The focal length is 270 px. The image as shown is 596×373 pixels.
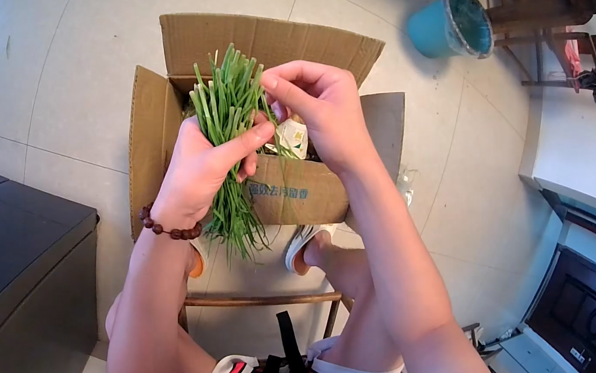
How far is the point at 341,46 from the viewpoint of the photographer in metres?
0.402

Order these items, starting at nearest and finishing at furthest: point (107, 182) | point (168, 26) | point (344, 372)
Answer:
point (168, 26)
point (344, 372)
point (107, 182)

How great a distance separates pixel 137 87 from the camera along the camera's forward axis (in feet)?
0.969

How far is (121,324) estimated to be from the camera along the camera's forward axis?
21.4 cm

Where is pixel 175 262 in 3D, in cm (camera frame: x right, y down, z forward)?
(-12.5, 7.8, 24.7)

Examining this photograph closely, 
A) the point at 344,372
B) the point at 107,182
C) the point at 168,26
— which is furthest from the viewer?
the point at 107,182

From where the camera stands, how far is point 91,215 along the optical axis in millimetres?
633

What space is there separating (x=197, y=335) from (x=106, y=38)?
3.669ft

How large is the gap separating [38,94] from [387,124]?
40.67 inches

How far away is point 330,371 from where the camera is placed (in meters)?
0.407

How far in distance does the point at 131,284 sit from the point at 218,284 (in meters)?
0.695

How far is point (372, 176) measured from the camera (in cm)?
25.0

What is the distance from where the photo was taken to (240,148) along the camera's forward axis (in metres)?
0.229

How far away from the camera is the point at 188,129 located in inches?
9.09

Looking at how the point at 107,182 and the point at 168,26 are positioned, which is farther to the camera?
the point at 107,182

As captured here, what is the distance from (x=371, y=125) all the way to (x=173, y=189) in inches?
14.93

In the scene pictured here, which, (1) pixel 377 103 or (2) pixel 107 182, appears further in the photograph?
(2) pixel 107 182

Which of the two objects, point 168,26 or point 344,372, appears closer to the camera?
point 168,26

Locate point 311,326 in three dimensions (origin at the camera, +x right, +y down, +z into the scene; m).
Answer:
(0.074, 0.590, 1.027)

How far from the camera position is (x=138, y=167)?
33.6 centimetres

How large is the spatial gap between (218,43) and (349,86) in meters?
0.254

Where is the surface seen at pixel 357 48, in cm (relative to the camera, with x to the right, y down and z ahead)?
(10.9, -23.4, 40.9)

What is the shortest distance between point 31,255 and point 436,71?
1.667 metres
